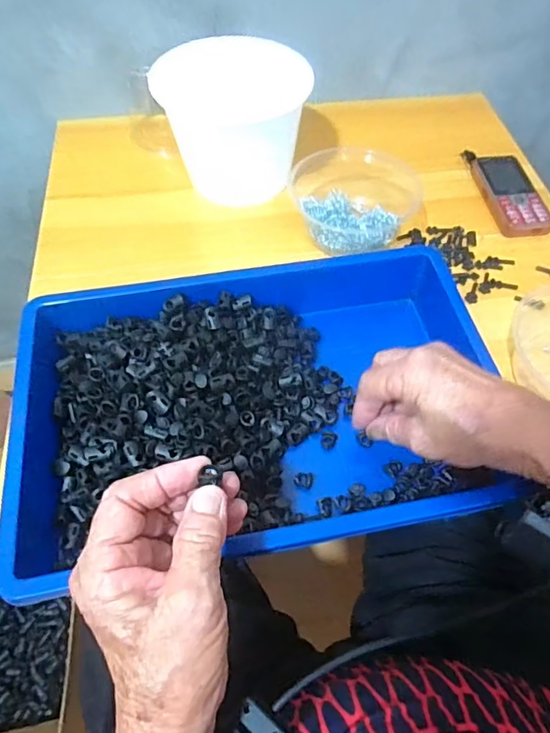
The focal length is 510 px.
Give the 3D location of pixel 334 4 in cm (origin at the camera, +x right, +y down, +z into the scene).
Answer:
(7.4, -43.9, 63.3)

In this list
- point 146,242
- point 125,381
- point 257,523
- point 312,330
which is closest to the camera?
point 257,523

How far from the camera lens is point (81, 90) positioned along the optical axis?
27.06 inches

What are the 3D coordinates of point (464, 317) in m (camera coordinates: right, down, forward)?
(0.164, -0.042, 0.428)

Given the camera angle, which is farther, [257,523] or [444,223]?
[444,223]

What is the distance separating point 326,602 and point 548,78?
2.888ft

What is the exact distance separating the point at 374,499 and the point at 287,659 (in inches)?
7.88

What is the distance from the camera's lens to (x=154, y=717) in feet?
0.730

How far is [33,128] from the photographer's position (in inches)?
27.73

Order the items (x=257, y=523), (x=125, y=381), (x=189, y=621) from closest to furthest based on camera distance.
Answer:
(x=189, y=621)
(x=257, y=523)
(x=125, y=381)

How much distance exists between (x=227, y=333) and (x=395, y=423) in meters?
0.168

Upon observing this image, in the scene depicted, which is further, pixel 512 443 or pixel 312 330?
pixel 312 330

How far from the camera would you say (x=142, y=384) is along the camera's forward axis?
1.334 ft

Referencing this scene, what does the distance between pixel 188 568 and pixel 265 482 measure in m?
0.150

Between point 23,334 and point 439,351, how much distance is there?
32.1 centimetres

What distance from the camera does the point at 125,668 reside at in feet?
0.744

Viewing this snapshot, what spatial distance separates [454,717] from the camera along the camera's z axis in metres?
0.277

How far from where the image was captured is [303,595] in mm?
835

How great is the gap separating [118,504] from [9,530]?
0.123m

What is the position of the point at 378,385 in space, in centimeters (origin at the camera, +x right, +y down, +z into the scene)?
(7.3, 1.4, 34.8)

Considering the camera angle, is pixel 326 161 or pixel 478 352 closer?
pixel 478 352

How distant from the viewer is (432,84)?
73.2cm

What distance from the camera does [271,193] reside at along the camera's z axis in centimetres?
61.1
